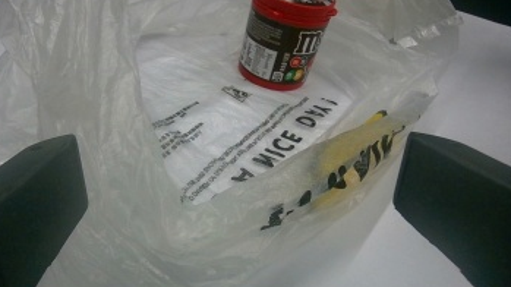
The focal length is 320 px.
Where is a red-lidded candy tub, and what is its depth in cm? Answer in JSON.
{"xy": [286, 35], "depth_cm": 24.3}
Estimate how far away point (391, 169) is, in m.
0.232
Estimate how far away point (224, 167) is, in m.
0.204
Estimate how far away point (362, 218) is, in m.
0.194
